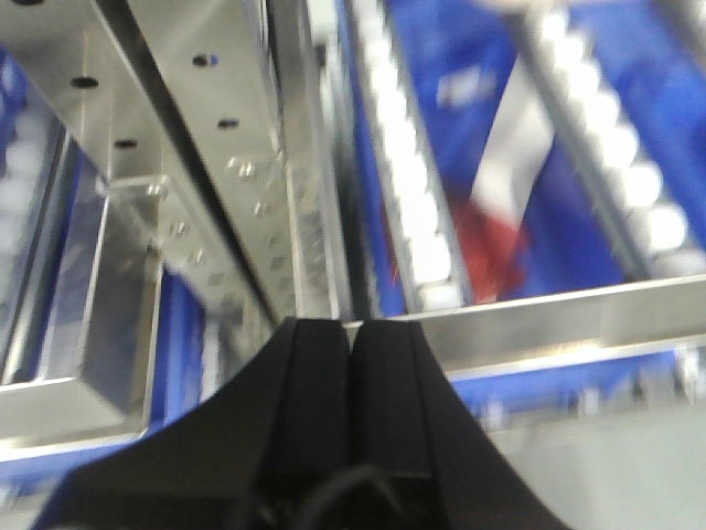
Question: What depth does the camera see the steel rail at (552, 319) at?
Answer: 31.8 centimeters

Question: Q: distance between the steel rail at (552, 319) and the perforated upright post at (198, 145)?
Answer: 22.9 centimeters

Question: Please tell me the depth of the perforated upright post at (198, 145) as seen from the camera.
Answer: 31.8 centimeters

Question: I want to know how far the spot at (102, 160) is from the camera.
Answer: 32.1 centimeters

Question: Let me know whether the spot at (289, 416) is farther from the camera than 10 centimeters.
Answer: no

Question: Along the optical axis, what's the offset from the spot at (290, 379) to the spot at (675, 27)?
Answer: 38.6 centimeters

